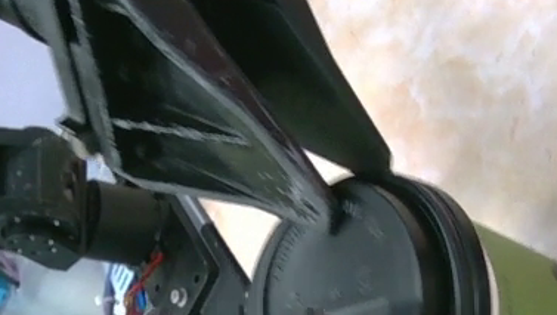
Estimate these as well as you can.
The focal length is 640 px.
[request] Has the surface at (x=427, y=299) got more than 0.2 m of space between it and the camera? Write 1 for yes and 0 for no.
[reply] 0
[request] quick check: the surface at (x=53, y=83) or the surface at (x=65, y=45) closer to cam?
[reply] The surface at (x=65, y=45).
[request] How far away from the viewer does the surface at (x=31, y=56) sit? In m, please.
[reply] About 0.729 m.
